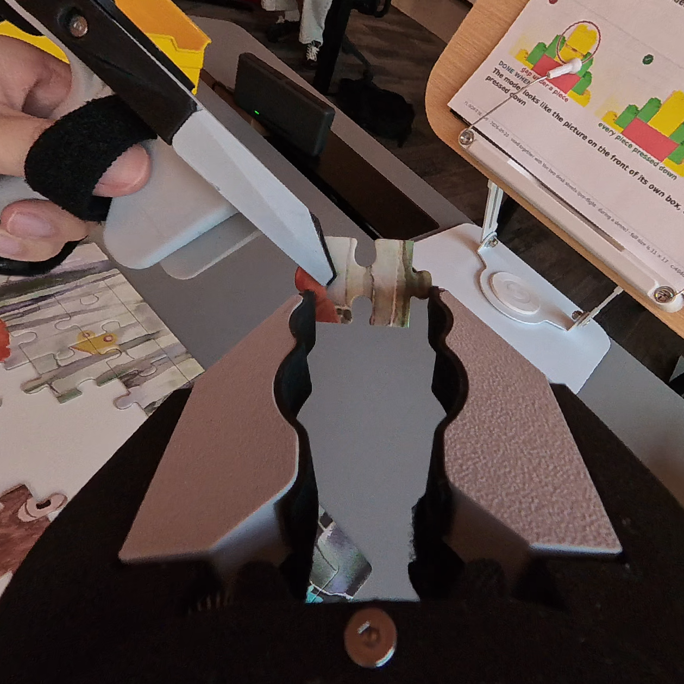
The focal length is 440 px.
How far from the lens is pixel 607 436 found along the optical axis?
78 millimetres

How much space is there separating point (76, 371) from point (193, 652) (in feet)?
0.86

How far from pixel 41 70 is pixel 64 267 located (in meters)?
0.17

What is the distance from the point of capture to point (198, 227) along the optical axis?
0.15m

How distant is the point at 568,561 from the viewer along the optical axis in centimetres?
6.0

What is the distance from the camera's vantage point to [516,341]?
0.42 m

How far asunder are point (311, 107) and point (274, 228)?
1.354 ft

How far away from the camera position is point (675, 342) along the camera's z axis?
1.97m

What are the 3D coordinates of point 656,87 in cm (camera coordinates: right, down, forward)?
(22.0, -17.7, 28.2)

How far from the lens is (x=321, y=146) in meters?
0.52

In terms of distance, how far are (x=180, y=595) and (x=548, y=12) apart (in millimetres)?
423

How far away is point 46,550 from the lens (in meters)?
0.07

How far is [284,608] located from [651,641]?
0.147ft

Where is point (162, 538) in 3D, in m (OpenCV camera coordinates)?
(-0.026, 0.029, 0.068)

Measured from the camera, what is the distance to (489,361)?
3.88 inches

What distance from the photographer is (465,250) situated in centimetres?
50.1

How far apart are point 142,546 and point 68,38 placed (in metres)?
0.14

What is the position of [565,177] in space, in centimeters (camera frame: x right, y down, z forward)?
(17.2, -12.5, 31.6)
